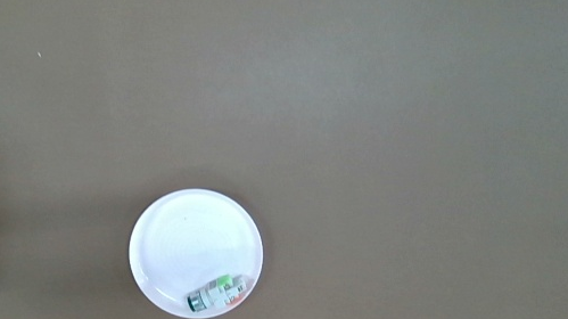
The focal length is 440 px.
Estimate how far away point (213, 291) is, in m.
0.609
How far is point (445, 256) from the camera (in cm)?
61.9
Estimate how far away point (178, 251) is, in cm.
62.0
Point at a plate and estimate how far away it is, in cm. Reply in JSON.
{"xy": [195, 237], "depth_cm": 61.7}
